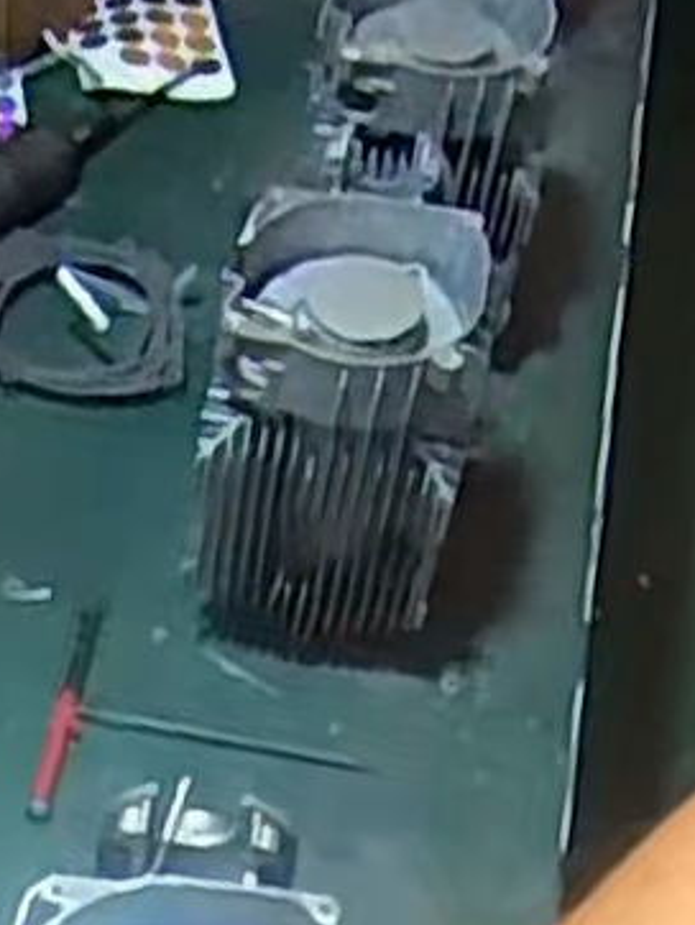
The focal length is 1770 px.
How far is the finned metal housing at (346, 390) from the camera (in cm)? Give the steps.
Edges: (381, 194), (296, 644)
True size ≈ 22.1 cm
Size in pixels = √((381 − 296)² + (644 − 194)²) = 458 px
Depth = focal length × true size / size in pixels = 1770 × 22.1 / 458 = 85.4 cm
